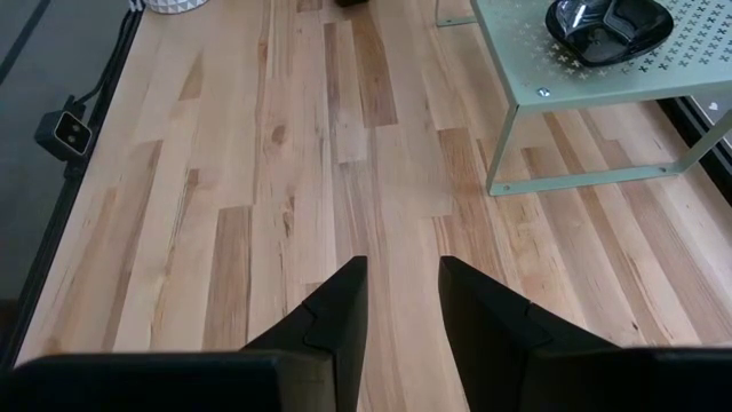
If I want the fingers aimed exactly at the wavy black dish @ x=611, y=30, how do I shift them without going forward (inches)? right: 6.9, up: 3.3
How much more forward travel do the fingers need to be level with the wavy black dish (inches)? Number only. 8.8
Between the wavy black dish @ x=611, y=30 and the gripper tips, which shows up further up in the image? the wavy black dish @ x=611, y=30
